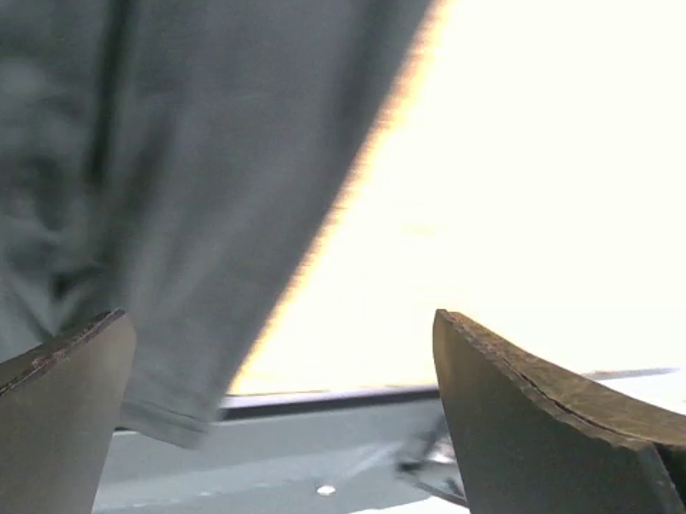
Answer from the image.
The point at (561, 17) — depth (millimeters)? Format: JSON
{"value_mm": 240}
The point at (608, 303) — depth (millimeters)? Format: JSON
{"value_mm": 421}
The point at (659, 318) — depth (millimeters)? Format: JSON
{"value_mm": 482}
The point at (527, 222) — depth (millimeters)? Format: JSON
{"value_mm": 315}
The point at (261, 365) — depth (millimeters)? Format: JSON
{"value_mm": 283}
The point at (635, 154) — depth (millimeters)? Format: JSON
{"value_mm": 325}
